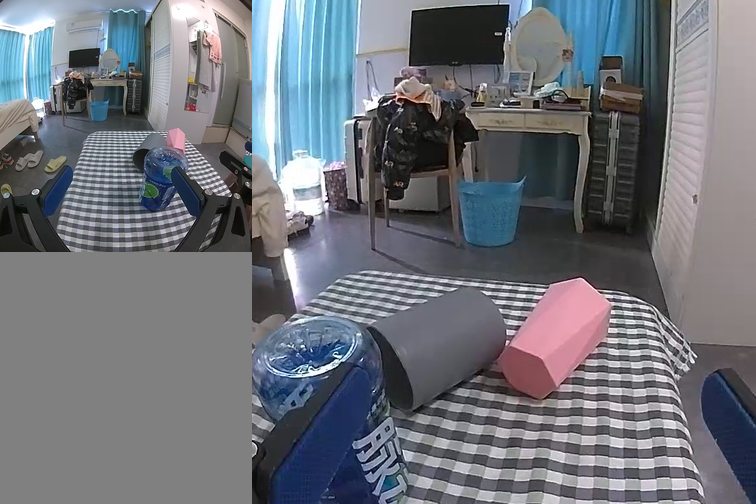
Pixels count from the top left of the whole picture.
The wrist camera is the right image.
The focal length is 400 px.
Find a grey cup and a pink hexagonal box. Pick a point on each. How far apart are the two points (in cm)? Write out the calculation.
Grey cup: at (442, 342), depth ~ 27.2 cm
Pink hexagonal box: at (557, 335), depth ~ 29.7 cm
Offset in the image plane ~ 8.2 cm
Depth offset = 29.7 - 27.2 = 2.5 cm
Total distance = sqrt(offset in the image plane**2 + depth offset**2) = sqrt(8.2**2 + 2.5**2) = 8.6 cm
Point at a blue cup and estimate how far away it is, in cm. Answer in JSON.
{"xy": [312, 354], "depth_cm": 16.3}
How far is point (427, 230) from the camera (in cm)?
223.1
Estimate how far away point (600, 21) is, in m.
2.30
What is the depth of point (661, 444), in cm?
24.6
